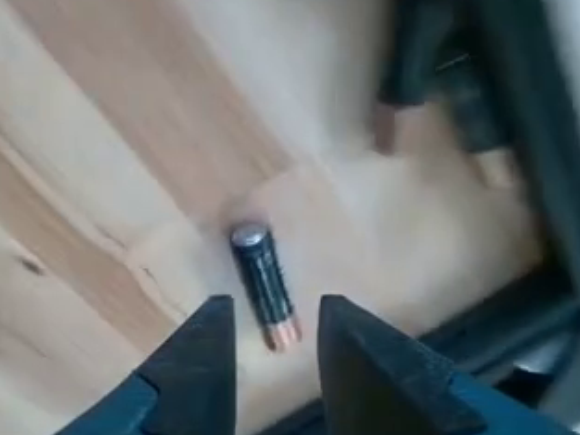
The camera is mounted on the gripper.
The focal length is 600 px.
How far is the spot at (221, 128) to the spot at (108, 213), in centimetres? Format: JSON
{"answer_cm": 4.3}
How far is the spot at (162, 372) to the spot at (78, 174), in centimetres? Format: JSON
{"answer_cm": 11.0}
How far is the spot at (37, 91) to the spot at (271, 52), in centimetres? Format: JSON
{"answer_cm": 6.4}
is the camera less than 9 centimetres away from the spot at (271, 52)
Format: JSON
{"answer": false}
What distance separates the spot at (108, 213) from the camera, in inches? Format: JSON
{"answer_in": 7.0}
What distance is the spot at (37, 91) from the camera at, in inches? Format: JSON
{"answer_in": 6.0}
